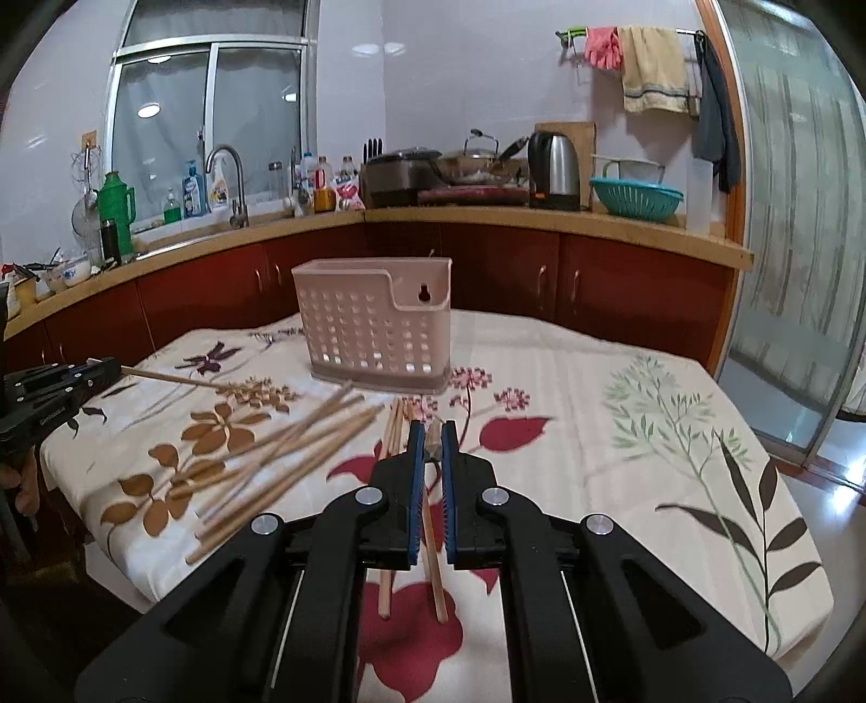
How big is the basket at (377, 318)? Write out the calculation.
Actual span ≈ 15.8 cm
Edge pixels: (371, 259), (371, 388)
Apparent span = 388 - 259 = 129 px
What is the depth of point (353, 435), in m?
0.32
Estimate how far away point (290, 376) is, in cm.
43.3
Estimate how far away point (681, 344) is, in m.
0.54
